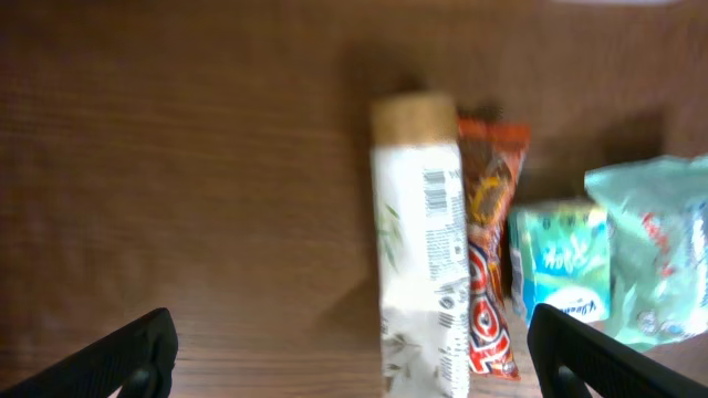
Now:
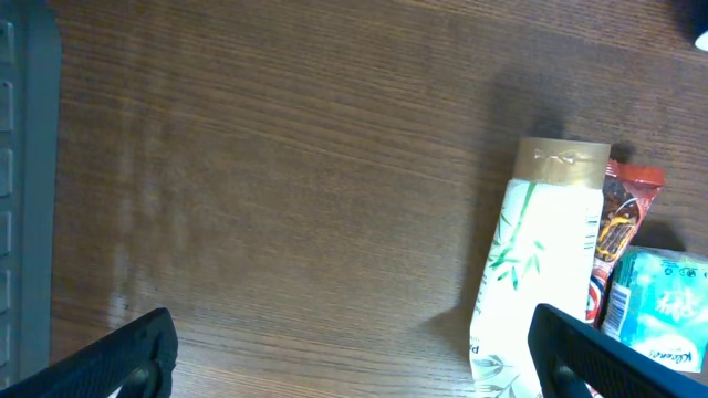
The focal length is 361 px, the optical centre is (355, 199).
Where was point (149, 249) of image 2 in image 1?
[47, 280]
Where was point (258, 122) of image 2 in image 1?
[128, 136]
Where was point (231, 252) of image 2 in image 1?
[128, 270]
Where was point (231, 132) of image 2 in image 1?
[104, 150]
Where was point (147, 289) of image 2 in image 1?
[52, 320]
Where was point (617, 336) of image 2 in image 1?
[522, 302]
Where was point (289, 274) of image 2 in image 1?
[189, 284]
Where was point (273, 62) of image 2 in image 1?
[132, 73]
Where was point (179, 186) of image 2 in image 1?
[64, 212]
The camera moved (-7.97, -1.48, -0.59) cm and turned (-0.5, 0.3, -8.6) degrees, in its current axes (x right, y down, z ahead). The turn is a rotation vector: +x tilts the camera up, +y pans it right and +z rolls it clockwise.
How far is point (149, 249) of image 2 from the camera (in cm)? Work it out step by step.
Match in image 1: (47, 280)
Lens distortion: small
Corrected for the turn = (47, 280) rotated by (0.5, -0.3, 8.6) degrees = (36, 230)
Shift in x = 36 - 149 = -113 px
Pixels from centre = 36 - 355 = -319 px
Depth = (focal length · move right - pixels from centre · move ahead) / shift = (361 · (-7.97) - (-319) · (-0.59)) / (-113) = (-2877.17 - 188.21) / (-113) = -3065.38 / (-113) = 27.1 cm
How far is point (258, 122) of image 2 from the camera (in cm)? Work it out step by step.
Match in image 1: (128, 136)
Lens distortion: small
Corrected for the turn = (128, 136) rotated by (0.5, -0.3, 8.6) degrees = (137, 99)
Shift in x = 137 - 258 = -121 px
Pixels from centre = 137 - 355 = -218 px
Depth = (focal length · move right - pixels from centre · move ahead) / shift = (361 · (-7.97) - (-218) · (-0.59)) / (-121) = (-2877.17 - 128.62) / (-121) = -3005.79 / (-121) = 24.8 cm
